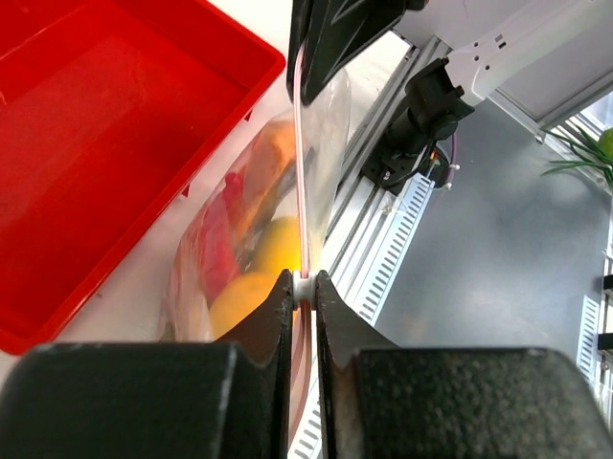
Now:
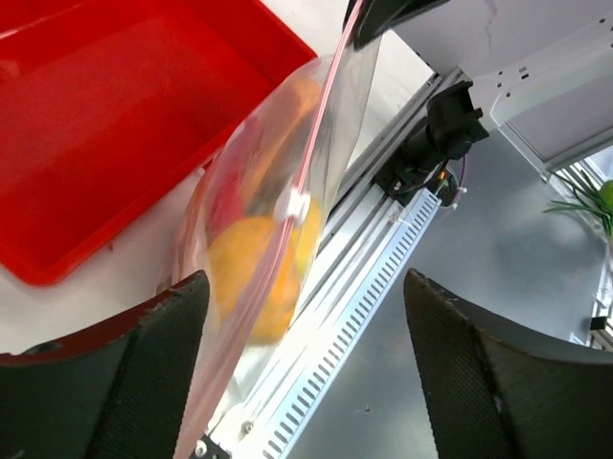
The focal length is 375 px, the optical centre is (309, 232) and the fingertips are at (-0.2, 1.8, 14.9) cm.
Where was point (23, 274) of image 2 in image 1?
[9, 347]
